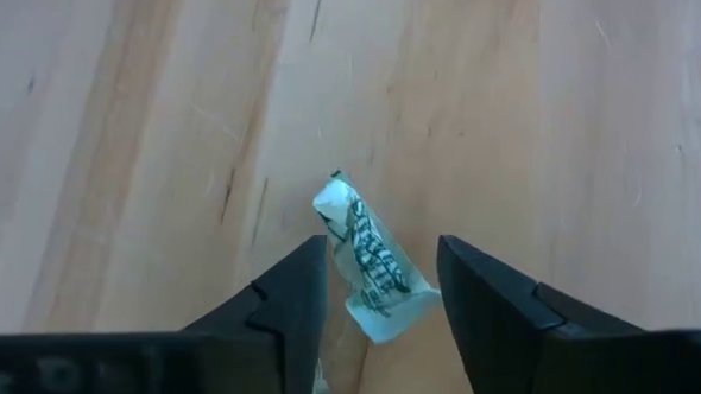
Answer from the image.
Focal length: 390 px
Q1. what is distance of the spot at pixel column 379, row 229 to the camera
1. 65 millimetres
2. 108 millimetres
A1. 2

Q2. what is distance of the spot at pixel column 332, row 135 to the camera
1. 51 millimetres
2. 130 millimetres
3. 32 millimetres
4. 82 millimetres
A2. 2

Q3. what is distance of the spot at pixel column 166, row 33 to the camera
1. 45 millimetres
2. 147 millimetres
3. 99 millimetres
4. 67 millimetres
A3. 2

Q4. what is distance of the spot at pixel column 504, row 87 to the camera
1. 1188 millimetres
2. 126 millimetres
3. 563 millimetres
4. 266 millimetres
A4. 2

